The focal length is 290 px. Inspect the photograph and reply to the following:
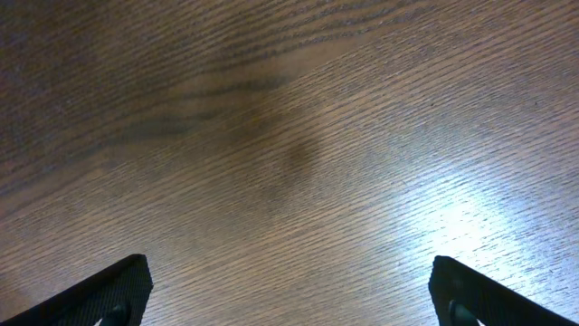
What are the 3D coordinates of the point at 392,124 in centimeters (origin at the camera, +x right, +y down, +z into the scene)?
(5.2, -1.8, 14.5)

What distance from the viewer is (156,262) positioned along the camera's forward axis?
164mm

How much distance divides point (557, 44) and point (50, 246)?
0.922 ft

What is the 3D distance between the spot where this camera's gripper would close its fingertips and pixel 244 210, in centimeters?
6.6

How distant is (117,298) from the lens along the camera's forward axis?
0.08 metres

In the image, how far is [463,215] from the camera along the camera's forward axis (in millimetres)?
152

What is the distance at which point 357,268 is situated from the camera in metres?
0.16

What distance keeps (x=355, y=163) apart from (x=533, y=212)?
0.315 feet

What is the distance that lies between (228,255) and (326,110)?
0.310 ft

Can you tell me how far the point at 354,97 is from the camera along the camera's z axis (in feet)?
0.47

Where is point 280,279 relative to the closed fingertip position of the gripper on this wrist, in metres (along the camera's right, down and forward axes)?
(-0.004, 0.030, 0.068)

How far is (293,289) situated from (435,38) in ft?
0.48

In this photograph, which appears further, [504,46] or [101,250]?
[101,250]

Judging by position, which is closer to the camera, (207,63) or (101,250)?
(207,63)

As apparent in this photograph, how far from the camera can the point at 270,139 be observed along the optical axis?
14.8 centimetres

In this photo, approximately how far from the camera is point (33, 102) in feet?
0.49

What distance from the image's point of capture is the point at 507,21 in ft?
0.44

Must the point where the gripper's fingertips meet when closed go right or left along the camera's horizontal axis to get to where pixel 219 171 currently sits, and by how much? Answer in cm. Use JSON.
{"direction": "left", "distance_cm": 3.5}

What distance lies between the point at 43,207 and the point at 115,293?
0.12 meters

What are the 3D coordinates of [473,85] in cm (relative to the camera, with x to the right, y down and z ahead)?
(9.0, -3.7, 14.0)

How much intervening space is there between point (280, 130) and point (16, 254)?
0.17m

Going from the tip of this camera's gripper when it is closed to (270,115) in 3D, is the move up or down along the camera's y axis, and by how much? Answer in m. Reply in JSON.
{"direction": "up", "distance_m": 0.058}

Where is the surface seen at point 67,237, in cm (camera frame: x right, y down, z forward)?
(-12.3, 4.3, 16.3)

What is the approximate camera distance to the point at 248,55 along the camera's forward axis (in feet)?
0.46
